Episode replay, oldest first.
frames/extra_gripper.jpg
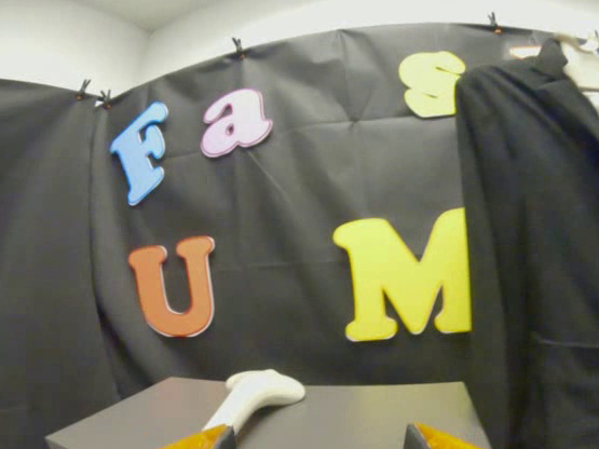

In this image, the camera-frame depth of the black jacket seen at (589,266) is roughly 0.234 meters.
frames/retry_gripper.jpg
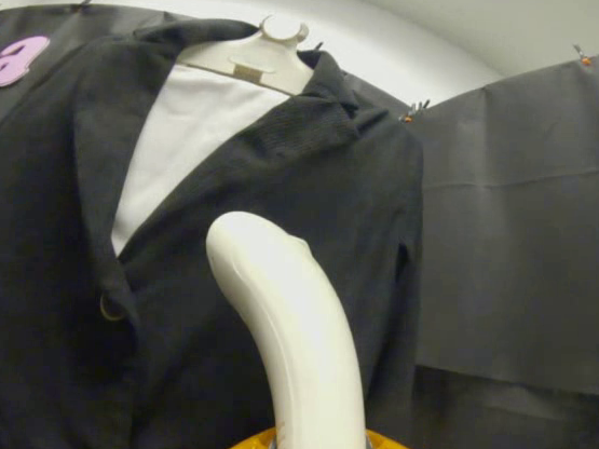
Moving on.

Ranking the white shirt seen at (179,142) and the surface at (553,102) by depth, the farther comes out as the surface at (553,102).
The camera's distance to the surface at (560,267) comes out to 0.375 meters.
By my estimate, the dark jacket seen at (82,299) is 0.180 meters from the camera.
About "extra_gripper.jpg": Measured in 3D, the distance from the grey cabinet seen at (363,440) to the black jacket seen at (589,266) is 0.315 meters.
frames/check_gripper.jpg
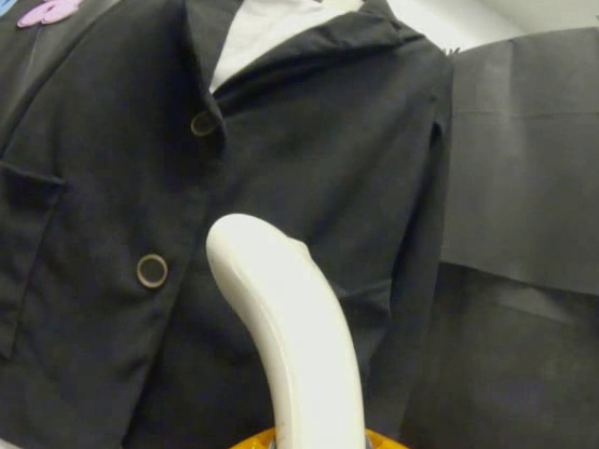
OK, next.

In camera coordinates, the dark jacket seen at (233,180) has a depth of 0.229 meters.
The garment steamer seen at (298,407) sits 0.096 meters from the camera.
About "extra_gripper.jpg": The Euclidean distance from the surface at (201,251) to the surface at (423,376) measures 0.663 meters.
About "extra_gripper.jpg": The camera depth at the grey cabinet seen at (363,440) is 0.300 meters.
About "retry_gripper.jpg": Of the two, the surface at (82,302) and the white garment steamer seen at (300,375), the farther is the surface at (82,302).
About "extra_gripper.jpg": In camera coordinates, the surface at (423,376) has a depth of 0.689 meters.
